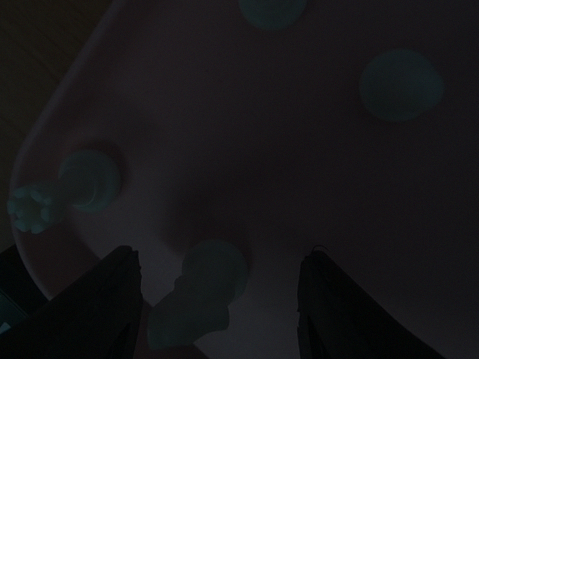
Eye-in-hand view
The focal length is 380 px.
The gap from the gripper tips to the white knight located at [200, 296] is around 0.4 in.
